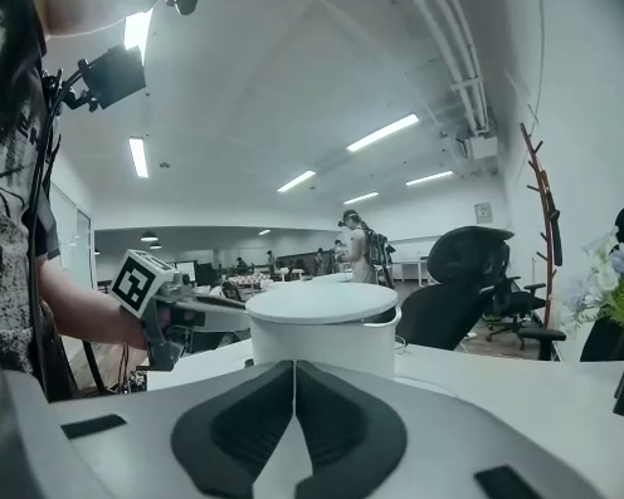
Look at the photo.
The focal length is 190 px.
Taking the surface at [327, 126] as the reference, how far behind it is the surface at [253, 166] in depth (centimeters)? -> 111 cm
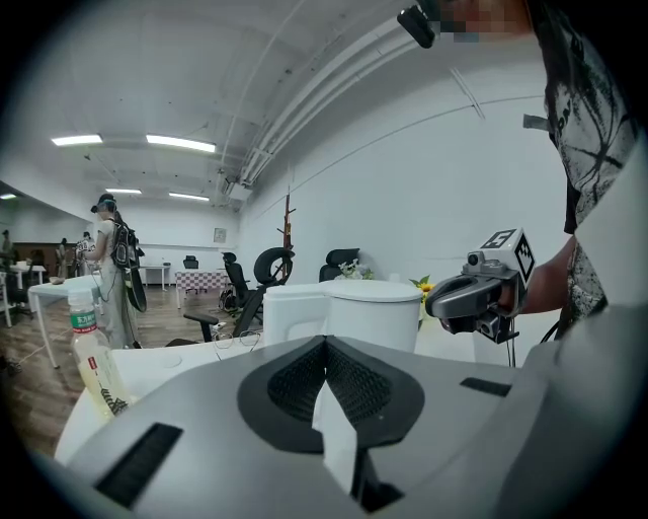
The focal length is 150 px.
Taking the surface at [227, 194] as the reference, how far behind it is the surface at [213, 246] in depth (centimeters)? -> 109 cm
